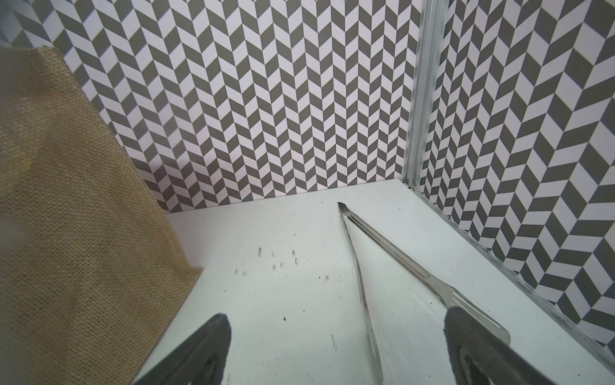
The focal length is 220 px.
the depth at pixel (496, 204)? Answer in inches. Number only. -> 13.7
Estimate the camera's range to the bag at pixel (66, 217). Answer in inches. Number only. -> 6.6
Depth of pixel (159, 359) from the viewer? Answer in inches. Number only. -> 8.3
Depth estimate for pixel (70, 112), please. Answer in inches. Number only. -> 6.9
